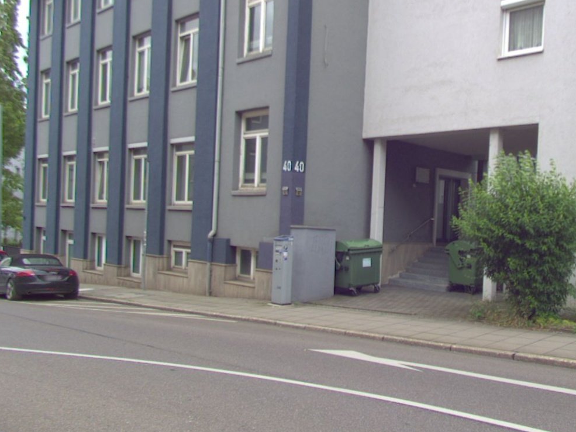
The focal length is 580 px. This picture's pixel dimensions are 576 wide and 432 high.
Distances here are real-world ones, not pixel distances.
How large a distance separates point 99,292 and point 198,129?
6.70 m

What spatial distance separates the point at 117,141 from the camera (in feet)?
74.4

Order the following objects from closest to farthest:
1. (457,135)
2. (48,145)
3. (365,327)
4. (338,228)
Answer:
(365,327)
(457,135)
(338,228)
(48,145)

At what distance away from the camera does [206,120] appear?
18.2 meters

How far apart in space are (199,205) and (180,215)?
1408 mm

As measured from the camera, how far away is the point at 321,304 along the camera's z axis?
14.5 m

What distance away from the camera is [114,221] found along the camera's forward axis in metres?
22.7

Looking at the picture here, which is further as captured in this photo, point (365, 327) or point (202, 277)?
point (202, 277)

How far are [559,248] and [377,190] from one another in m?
7.38

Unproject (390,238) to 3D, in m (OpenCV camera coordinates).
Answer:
(3.18, 0.67, 17.85)

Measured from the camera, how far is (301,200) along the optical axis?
15.4 meters

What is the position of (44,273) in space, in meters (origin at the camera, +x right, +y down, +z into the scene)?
(-6.95, 1.63, 18.22)

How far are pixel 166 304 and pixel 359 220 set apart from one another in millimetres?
5866

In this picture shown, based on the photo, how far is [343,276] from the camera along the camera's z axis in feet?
50.1

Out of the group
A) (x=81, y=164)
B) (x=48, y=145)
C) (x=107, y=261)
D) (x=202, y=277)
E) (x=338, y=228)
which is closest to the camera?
(x=338, y=228)

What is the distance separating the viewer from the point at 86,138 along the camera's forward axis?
81.6 ft

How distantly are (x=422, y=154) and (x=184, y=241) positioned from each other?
8165mm

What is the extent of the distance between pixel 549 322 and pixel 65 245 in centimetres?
2236

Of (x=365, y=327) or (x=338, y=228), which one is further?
(x=338, y=228)

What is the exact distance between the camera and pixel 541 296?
10.1m

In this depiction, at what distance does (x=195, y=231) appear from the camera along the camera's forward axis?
18.6m

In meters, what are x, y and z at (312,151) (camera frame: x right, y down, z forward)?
(0.69, -1.69, 15.74)

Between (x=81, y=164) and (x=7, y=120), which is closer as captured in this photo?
(x=81, y=164)
